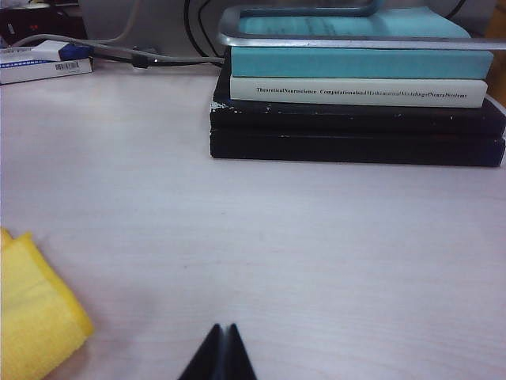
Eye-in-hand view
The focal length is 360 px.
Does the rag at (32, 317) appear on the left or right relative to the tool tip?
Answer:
left
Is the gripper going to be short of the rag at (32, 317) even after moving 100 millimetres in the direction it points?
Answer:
No
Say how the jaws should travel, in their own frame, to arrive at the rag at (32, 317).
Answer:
111 millimetres to the left, then 74 millimetres down, then 61 millimetres forward
